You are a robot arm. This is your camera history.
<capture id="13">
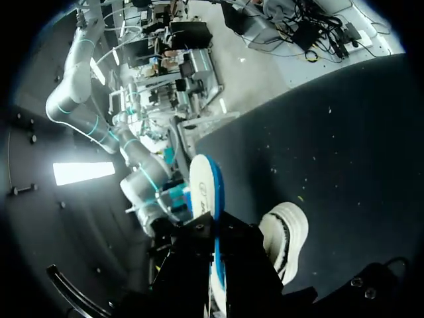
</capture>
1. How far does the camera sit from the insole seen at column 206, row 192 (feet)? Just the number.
0.4
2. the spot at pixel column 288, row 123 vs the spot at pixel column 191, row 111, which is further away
spot at pixel column 191, row 111
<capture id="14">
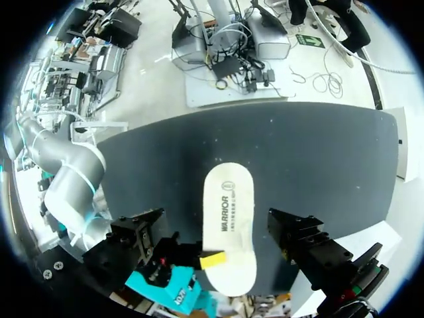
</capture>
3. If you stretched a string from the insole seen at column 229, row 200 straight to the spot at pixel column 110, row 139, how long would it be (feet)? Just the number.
1.6
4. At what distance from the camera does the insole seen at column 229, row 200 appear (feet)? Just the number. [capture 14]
0.6
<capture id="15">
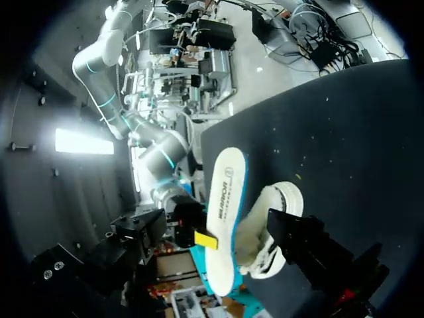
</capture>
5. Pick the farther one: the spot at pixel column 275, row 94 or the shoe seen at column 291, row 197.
spot at pixel column 275, row 94
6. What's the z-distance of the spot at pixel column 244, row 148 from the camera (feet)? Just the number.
1.2
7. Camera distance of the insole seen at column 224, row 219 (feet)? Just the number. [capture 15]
0.6
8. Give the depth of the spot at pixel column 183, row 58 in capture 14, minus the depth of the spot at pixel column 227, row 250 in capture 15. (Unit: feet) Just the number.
1.9
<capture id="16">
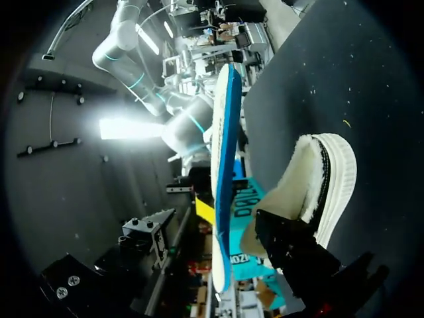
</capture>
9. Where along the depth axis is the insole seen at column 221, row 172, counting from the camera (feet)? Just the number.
0.3
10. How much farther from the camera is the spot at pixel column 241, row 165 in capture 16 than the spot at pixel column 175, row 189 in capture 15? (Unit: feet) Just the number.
3.7
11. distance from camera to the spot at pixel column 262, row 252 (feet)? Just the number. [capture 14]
1.1
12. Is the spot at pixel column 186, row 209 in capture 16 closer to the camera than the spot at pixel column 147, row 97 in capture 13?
No
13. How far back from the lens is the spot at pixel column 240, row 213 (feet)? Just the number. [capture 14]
0.6
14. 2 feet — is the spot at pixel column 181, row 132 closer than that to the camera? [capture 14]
Yes
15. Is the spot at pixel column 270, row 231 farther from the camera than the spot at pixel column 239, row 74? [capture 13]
No
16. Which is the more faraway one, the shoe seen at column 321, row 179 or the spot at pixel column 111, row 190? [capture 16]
spot at pixel column 111, row 190
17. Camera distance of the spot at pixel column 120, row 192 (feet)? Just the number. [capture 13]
14.6
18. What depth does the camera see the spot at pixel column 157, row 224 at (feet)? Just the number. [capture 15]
0.3
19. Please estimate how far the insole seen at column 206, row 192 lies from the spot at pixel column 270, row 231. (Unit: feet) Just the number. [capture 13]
0.5
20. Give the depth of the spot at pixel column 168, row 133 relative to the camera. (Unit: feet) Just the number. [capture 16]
1.1
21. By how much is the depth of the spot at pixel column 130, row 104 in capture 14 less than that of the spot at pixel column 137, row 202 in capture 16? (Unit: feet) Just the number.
5.6
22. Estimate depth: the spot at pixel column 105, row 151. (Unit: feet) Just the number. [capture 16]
7.0
